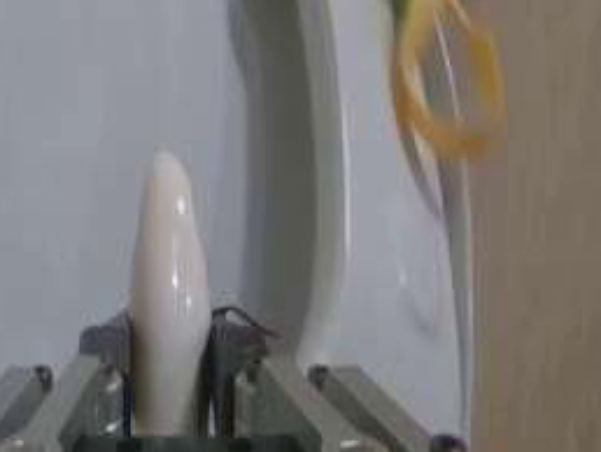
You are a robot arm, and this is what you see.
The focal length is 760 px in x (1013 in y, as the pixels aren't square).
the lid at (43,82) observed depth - 307 mm.
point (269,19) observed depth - 392 mm.
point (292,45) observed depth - 381 mm.
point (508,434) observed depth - 700 mm.
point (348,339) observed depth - 308 mm.
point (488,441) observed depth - 706 mm.
